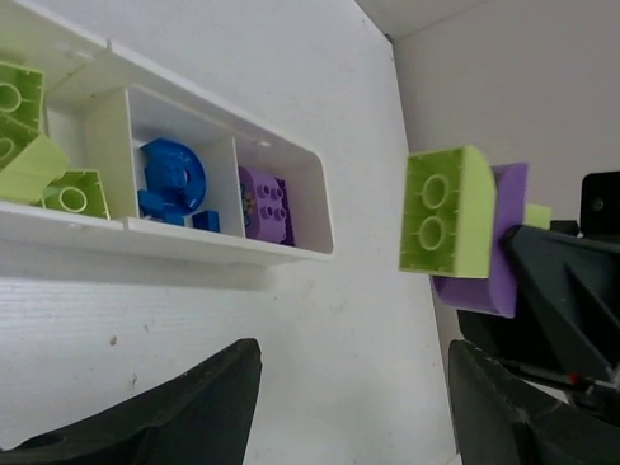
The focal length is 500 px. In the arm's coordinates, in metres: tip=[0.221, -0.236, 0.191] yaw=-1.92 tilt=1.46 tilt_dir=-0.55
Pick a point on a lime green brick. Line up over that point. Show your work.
Lime green brick: at (449, 211)
Spot straight below the gripper: (8, 415)
Gap right in the picture ~ 0.022 m
Gap up in the picture ~ 0.055 m
Picture right, in the arm's axes = (cos(yaw), sin(yaw)) = (cos(-1.92), sin(-1.92)) = (-0.342, -0.940)
Picture up, in the arm's axes = (-sin(yaw), cos(yaw)) = (0.940, -0.342)
Move = gap right * picture right + gap up * picture up = 0.022 * (-0.342, -0.940) + 0.055 * (0.940, -0.342) = (0.044, -0.039) m
Target = tip + move = (0.221, -0.236) + (0.044, -0.039) = (0.265, -0.275) m
Distance to move = sqrt(0.044**2 + (-0.039)**2) = 0.059 m
Lined up to begin with (within 0.02 m)? 0.059 >= 0.02, so no
